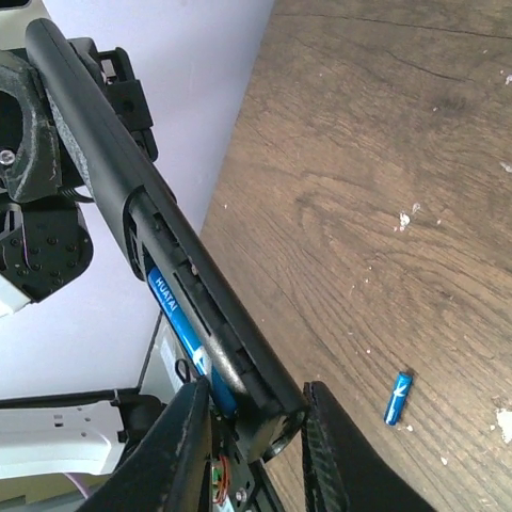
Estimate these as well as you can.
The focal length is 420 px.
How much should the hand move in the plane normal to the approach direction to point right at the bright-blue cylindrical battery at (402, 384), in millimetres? Right by 101 mm, down by 155 mm.
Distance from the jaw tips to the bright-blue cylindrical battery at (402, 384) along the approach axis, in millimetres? About 179 mm.
